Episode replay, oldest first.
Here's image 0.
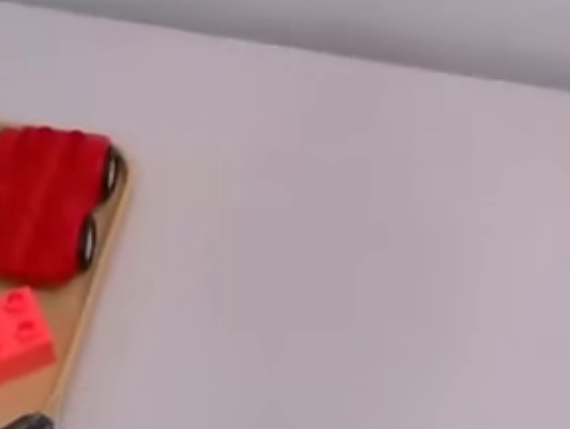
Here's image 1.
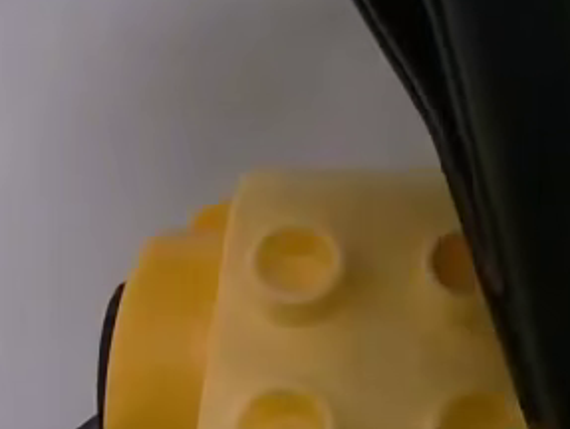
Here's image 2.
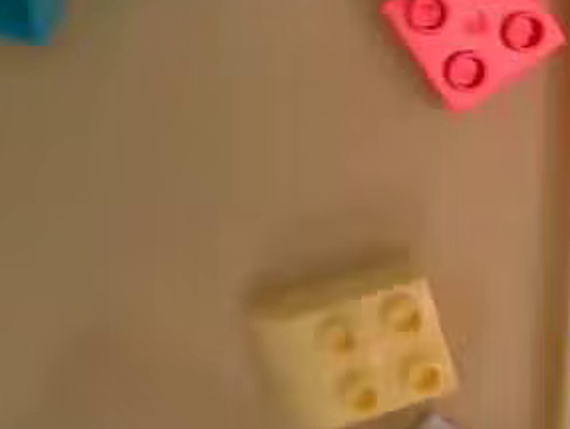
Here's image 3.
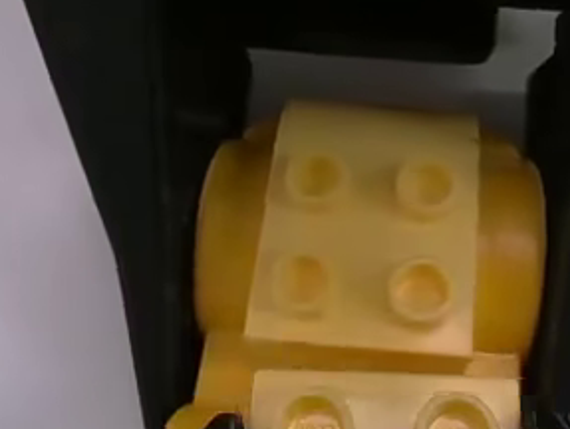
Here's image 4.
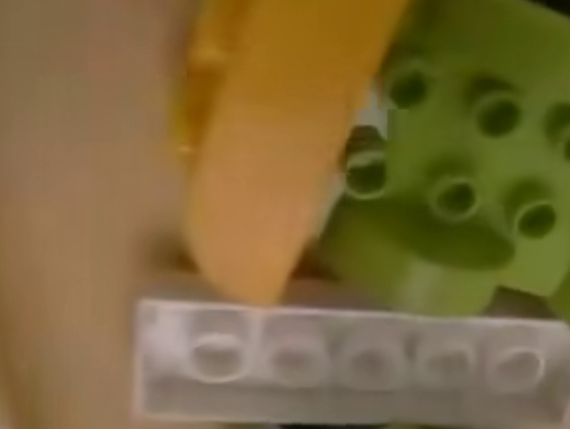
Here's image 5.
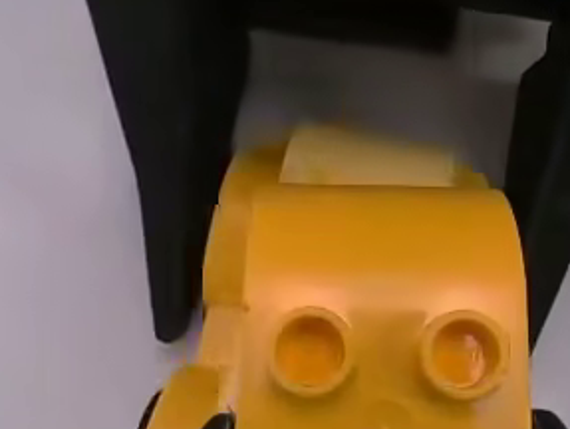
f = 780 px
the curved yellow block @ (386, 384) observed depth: 8 centimetres
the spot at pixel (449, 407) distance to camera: 8 centimetres
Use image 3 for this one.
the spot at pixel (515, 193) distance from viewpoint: 11 centimetres
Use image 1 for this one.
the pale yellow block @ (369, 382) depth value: 7 centimetres
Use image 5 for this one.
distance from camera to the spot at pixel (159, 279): 16 centimetres
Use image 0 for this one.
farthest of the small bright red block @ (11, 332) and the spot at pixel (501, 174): the spot at pixel (501, 174)
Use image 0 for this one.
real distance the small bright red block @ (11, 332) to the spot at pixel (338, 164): 20 centimetres
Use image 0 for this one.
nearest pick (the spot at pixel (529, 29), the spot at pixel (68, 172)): the spot at pixel (68, 172)
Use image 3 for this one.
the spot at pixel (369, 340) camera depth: 10 centimetres
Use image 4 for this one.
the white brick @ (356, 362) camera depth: 16 centimetres
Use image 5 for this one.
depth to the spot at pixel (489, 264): 9 centimetres
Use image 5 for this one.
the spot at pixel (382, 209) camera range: 9 centimetres
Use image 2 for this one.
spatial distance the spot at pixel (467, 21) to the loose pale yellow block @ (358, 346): 8 centimetres
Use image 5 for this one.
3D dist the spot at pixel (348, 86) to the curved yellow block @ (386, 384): 12 centimetres
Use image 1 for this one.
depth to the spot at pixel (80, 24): 16 centimetres
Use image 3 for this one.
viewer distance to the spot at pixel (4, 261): 16 centimetres
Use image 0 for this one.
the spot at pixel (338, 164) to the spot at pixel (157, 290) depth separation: 7 centimetres
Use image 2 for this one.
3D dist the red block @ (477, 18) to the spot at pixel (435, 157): 4 centimetres
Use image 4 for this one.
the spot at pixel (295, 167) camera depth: 12 centimetres
